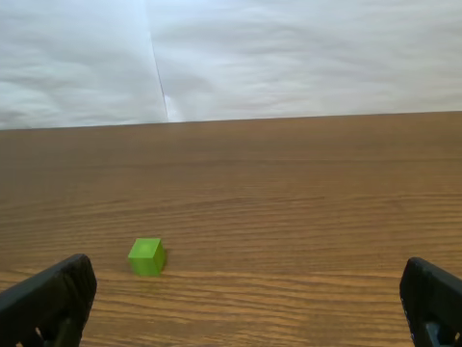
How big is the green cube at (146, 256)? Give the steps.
Actual size ~ 3.6 cm
Endpoints: (146, 238), (146, 275)
Apparent size = 275 - 238 = 37 px
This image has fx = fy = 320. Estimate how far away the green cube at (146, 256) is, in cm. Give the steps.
Depth = focal length * actual size / apparent size = 320 * 3.6 / 37 = 31.1 cm
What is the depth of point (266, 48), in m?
0.56
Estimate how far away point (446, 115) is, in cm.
58.7
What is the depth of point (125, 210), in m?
0.41
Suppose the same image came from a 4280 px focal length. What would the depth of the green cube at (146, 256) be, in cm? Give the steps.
Depth = focal length * actual size / apparent size = 4280 * 3.6 / 37 = 416.4 cm
